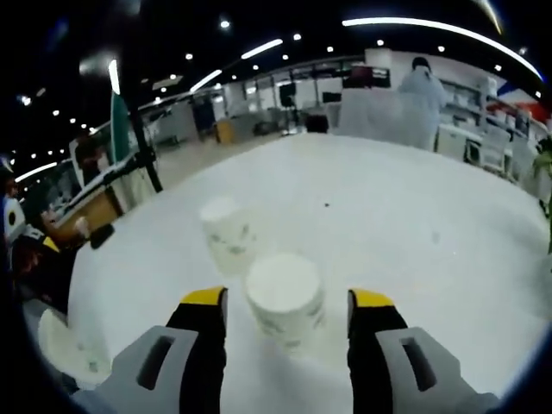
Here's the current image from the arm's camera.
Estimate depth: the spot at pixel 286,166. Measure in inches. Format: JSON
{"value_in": 20.9}
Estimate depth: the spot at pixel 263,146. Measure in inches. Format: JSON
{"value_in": 31.2}
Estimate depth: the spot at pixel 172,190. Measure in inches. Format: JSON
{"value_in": 20.2}
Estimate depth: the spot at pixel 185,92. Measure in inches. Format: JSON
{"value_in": 159.2}
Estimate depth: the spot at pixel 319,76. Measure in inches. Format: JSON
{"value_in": 166.8}
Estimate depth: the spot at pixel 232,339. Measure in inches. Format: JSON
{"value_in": 5.7}
